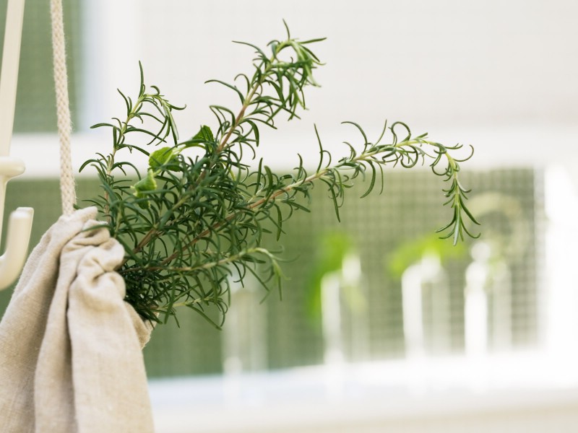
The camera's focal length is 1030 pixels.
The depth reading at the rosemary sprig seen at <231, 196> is 58 centimetres.
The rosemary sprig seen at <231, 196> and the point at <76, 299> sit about 11 centimetres from each other.
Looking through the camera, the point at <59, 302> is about 53 centimetres away.
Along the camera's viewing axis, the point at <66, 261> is 53 centimetres out.
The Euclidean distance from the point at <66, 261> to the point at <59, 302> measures 2 centimetres.
